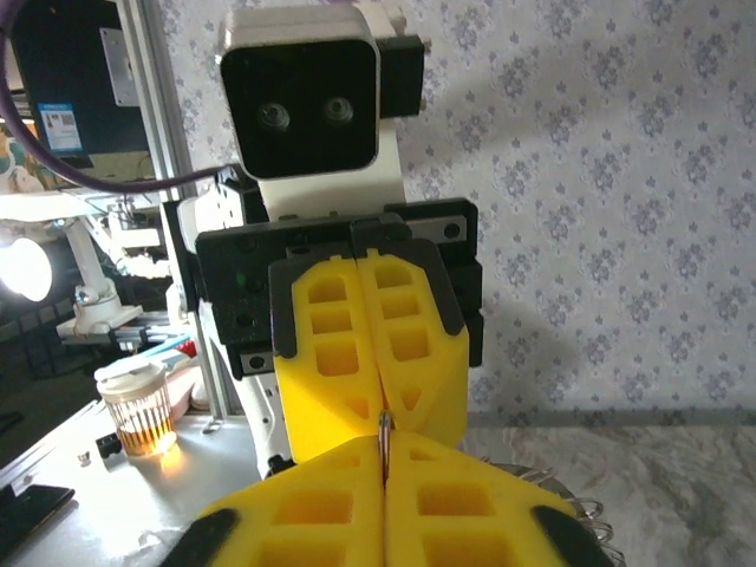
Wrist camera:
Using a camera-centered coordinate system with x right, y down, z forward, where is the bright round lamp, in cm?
-73.9, -4.4, 95.3
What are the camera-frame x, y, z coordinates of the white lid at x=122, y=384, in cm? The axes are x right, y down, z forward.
-36.8, 14.4, 65.5
